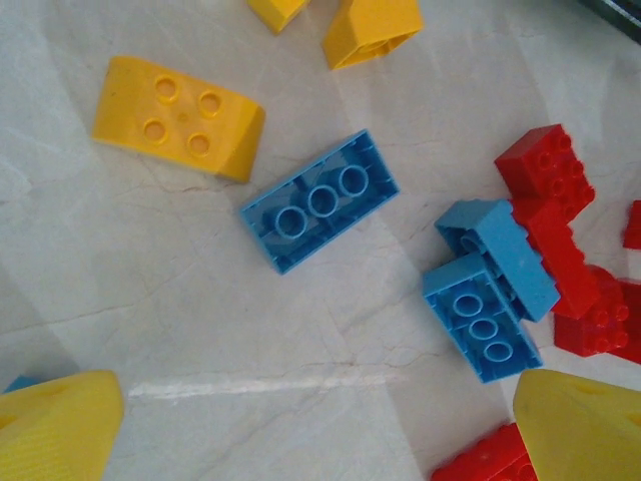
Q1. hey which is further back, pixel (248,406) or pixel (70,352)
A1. Pixel (248,406).

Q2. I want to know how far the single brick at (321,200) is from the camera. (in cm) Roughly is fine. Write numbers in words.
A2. Seventeen centimetres.

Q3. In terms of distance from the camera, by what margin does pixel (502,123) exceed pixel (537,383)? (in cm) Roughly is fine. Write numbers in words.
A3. Thirteen centimetres.

